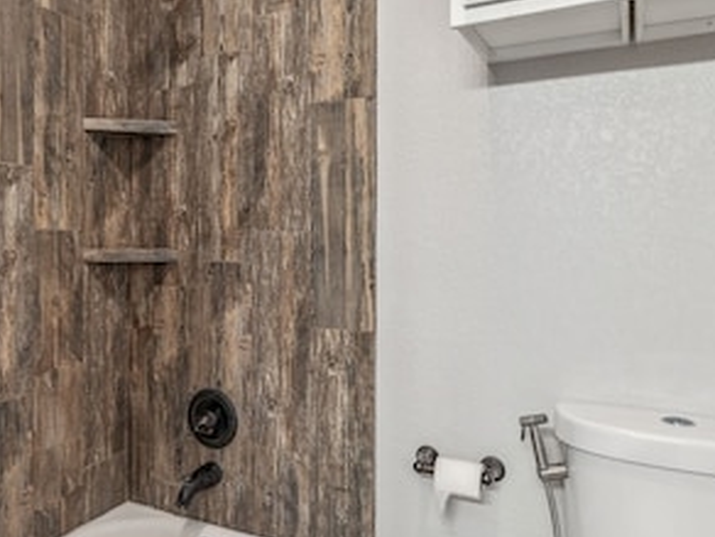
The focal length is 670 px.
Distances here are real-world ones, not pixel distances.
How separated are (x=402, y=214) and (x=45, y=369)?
1.09 m

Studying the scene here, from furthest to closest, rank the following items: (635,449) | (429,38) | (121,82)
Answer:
(121,82) → (429,38) → (635,449)

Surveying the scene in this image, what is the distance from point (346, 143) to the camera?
183 centimetres

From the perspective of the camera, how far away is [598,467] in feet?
4.93

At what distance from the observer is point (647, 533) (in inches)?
57.7

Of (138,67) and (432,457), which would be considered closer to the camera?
(432,457)

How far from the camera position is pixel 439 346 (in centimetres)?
179

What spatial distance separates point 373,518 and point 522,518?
39cm

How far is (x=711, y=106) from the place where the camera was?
1.54 m

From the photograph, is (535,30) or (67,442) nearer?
(535,30)

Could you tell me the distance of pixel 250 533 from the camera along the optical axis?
1978 mm

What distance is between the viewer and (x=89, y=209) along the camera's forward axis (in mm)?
1953

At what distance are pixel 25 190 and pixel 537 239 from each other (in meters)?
1.35

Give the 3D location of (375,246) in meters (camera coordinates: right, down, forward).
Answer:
(0.04, -0.06, 1.83)

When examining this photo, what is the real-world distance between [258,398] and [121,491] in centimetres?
62

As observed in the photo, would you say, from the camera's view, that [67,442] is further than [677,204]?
Yes

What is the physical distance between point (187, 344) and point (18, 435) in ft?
1.79

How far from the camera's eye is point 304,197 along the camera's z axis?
188 centimetres

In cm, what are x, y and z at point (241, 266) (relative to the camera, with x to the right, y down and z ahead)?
(-36, -1, 196)

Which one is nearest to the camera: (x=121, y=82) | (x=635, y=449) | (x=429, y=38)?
(x=635, y=449)

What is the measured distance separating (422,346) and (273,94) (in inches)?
32.4

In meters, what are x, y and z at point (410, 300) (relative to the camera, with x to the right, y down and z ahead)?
(0.12, 0.08, 1.81)

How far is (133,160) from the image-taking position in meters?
2.07
